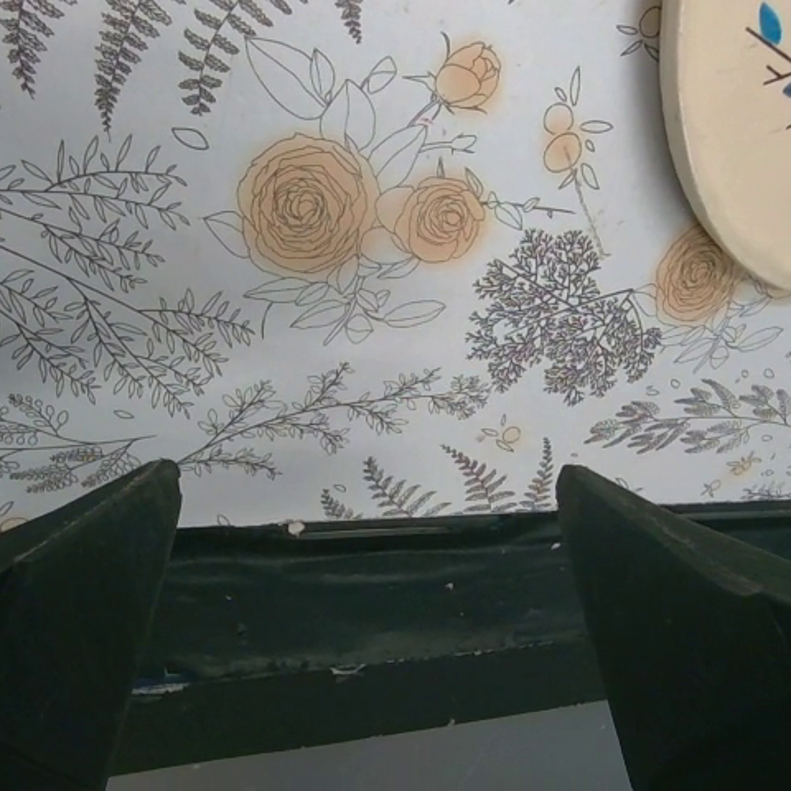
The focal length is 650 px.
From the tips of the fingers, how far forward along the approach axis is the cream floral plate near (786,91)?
119 mm.
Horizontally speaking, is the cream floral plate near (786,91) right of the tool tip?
Yes.
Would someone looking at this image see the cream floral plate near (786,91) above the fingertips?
Yes.
